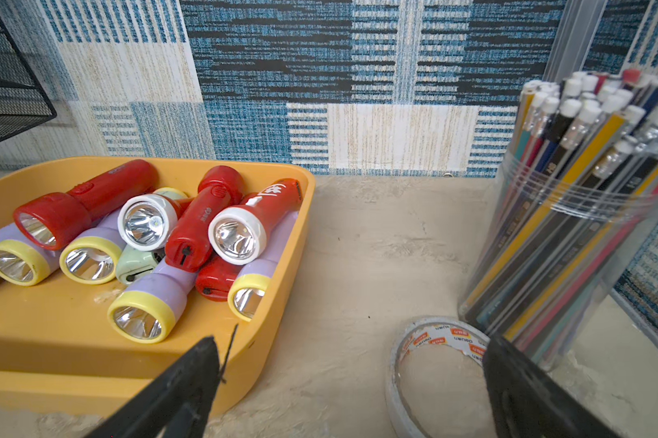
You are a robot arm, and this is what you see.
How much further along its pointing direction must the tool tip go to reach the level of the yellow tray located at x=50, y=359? 7.5 cm
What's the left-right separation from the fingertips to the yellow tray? left 23.8 cm
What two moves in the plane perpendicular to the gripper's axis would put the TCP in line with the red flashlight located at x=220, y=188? left 14.3 cm, then down 3.2 cm
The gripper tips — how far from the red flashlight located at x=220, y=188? 25.0 cm
